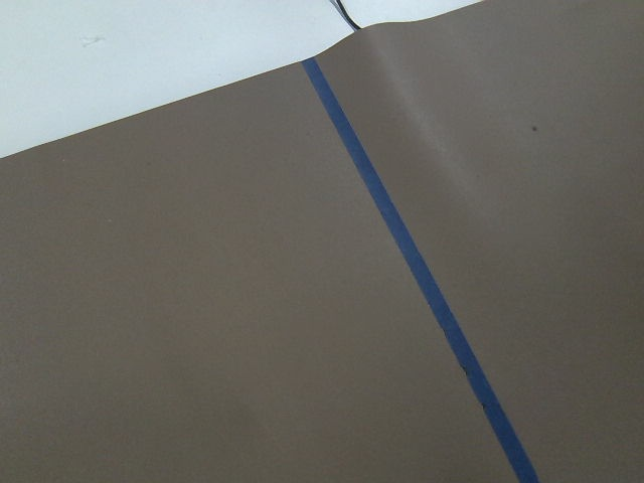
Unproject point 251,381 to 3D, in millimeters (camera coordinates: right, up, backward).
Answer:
(-40, -77, -261)

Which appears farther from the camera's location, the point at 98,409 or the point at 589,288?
the point at 589,288

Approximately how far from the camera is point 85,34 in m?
0.481

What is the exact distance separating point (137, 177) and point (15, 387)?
0.465 feet

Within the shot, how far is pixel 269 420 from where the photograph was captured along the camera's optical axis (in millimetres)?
254

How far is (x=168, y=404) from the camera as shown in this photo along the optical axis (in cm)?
25.7

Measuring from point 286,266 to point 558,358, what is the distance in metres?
0.166

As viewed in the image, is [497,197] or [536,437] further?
[497,197]

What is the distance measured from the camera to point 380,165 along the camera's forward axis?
31.1 cm

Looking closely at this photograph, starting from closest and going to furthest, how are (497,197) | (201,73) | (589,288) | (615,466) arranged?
(615,466) → (589,288) → (497,197) → (201,73)

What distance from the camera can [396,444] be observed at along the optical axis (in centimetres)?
24.9

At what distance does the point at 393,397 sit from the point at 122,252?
0.604ft

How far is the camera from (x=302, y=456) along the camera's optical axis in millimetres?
247

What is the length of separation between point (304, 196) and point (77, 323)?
0.508ft

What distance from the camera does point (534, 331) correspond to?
0.890 feet

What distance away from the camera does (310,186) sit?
1.002ft

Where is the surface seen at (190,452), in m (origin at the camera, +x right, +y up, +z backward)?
(-0.070, -0.110, -0.248)

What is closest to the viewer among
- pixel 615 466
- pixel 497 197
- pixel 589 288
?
pixel 615 466

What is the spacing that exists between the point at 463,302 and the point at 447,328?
0.019 meters

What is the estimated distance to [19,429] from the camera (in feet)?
0.825

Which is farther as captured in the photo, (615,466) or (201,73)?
(201,73)

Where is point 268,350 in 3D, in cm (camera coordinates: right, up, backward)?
(-3.1, -6.1, -26.7)

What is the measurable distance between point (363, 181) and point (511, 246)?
0.332 ft
